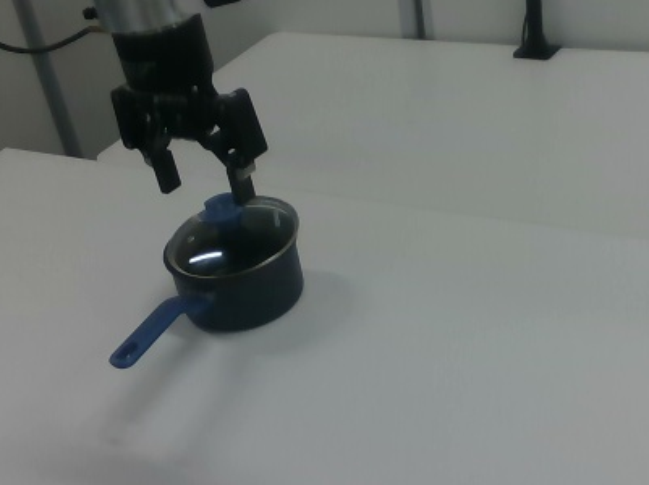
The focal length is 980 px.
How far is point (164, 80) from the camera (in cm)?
80.9
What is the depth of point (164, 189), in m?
0.917
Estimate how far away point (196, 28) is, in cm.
81.3
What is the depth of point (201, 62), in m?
0.822
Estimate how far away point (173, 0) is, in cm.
78.1
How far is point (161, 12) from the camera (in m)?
0.779
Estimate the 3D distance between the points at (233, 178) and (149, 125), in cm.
9.1
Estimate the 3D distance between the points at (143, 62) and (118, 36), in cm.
4.5
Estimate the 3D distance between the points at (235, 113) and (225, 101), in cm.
1.3
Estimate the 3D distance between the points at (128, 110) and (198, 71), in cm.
10.0
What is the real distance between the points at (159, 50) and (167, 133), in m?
0.095
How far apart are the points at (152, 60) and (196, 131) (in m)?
0.072
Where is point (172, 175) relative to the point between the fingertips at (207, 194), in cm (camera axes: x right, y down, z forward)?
-3.7, -1.9, 1.8
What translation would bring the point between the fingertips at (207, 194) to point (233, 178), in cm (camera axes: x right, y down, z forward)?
3.2, -1.1, -4.7
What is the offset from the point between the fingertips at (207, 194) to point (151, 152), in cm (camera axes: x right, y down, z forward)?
-5.0, -3.8, -0.8
